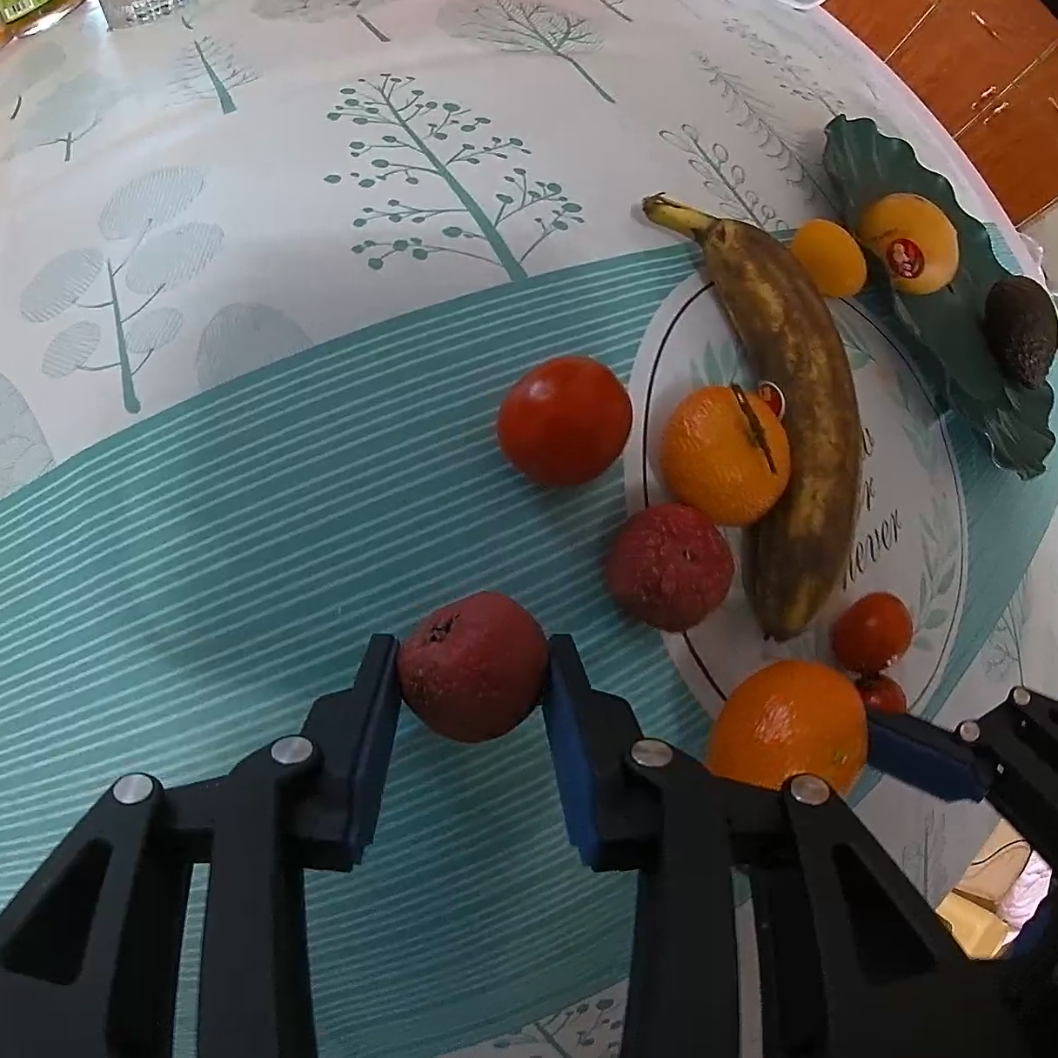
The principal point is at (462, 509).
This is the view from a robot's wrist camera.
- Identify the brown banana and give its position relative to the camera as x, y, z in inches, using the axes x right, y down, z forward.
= (4.0, -2.6, 5.6)
